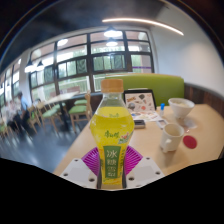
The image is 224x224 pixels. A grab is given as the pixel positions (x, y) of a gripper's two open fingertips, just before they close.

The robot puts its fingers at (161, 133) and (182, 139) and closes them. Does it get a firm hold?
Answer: Yes

